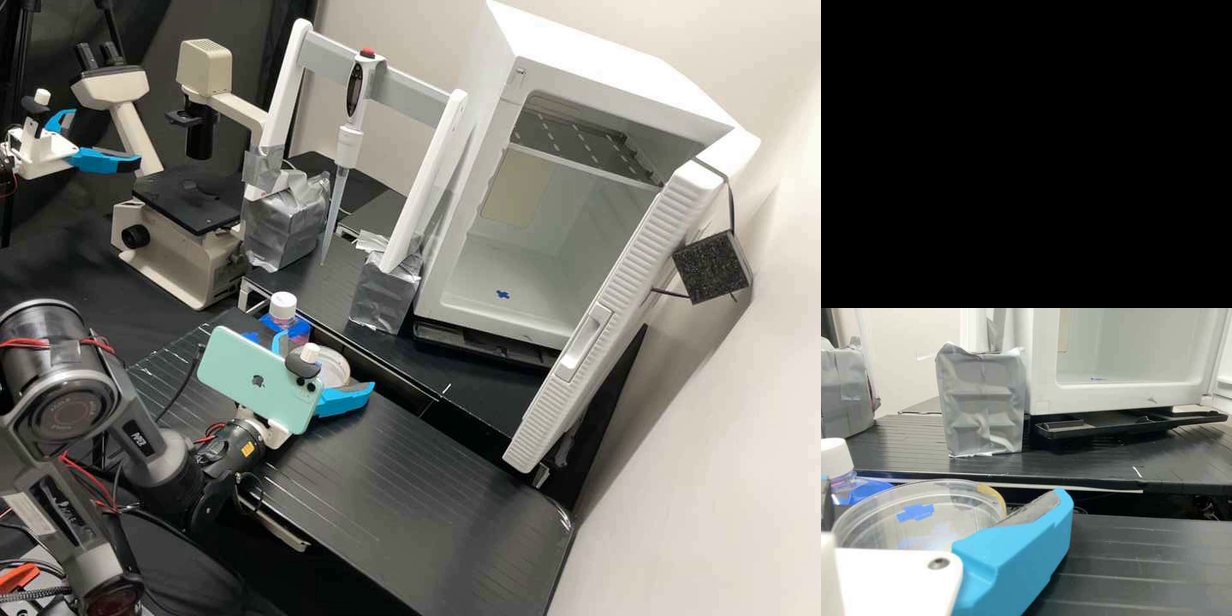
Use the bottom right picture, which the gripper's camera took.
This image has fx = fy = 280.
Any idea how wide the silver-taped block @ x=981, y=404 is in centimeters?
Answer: 9.2cm
